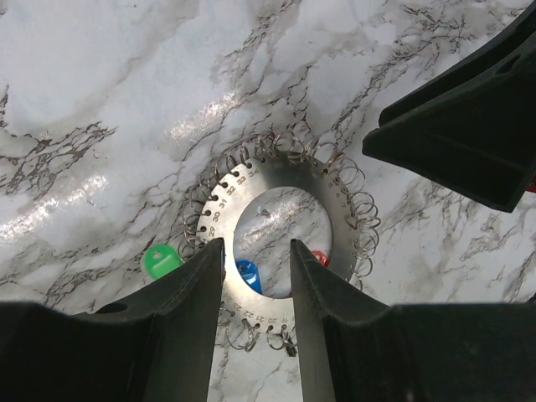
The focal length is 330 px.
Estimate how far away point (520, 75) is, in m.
0.12
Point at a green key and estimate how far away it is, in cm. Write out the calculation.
Pixel: (162, 259)
Edges: (145, 268), (176, 250)
Size in pixels = sqrt((176 - 145)**2 + (268 - 250)**2) = 36 px
Real size ~ 2.3 cm
Distance = focal length * real size / size in pixels = 330 * 2.3 / 36 = 21.1 cm
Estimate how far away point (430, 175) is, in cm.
17.2
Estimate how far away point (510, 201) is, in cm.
15.0
